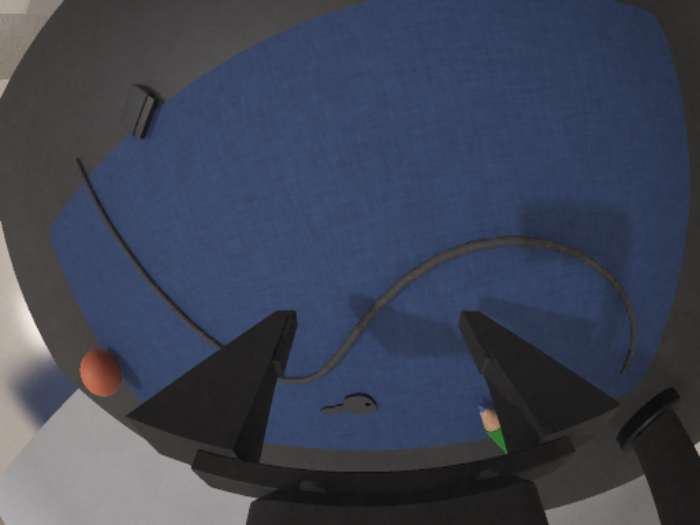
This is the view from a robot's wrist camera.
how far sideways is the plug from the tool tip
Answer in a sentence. The lateral shift required before the jaws line up with the plug is 13.2cm left.
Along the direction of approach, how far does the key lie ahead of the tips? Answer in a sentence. Along where the gripper points, the separation between its tips and the key is 2.4cm.
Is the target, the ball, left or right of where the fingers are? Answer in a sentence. The lateral correction needed for the ball is to the left.
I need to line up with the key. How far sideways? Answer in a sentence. Lining my fingers up with the key takes a sideways move of 1.0cm left.
